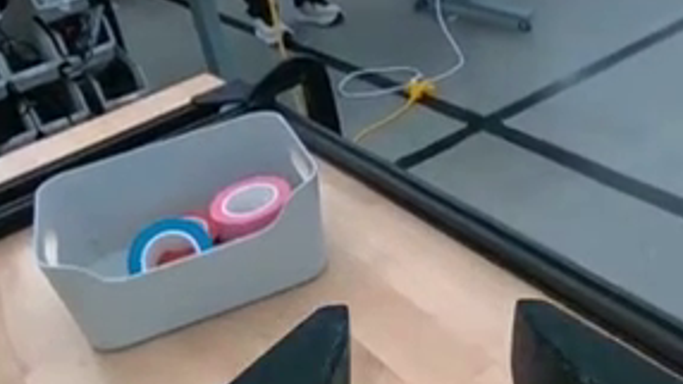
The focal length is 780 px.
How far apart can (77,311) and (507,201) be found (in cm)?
173.0

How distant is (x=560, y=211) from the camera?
6.662 feet

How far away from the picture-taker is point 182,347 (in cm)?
52.4

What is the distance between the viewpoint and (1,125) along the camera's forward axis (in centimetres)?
227.9

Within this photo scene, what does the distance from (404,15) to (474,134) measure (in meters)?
1.234

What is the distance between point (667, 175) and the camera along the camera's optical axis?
2.073 metres

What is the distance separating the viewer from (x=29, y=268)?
0.648 m

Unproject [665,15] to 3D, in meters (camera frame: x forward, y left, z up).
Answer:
(2.988, -1.257, 0.686)

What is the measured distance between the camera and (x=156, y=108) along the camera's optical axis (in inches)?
34.21

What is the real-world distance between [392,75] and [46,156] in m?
2.303

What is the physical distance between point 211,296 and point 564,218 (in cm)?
161.8

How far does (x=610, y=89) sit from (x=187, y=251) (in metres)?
2.283

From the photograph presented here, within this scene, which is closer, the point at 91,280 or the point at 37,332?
the point at 91,280

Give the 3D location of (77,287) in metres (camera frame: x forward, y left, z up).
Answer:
(0.496, 0.168, -0.061)

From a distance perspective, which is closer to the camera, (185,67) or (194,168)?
(194,168)

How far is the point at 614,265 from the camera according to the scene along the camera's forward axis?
1800mm

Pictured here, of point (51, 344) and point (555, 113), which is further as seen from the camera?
point (555, 113)

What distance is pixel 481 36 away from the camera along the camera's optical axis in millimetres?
3141

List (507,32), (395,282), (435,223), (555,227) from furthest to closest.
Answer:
(507,32)
(555,227)
(435,223)
(395,282)

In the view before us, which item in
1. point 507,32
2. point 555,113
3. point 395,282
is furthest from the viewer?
point 507,32

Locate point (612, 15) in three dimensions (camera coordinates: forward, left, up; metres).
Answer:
(3.070, -1.080, 0.703)

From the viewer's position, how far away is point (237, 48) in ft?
11.615

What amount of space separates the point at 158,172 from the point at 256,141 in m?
0.081
